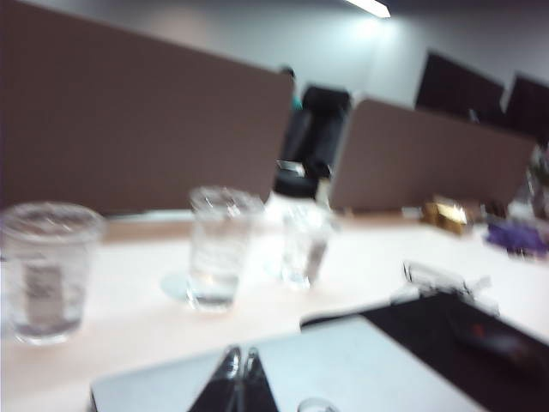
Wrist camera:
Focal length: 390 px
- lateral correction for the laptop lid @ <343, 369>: Right.
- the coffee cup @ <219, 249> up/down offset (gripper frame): 20.2 centimetres down.
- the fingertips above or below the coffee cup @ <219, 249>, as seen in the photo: Below.
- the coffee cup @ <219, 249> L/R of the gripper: Left.
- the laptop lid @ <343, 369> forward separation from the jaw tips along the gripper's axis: 21.0 centimetres.
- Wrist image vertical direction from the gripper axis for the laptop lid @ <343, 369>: Down.
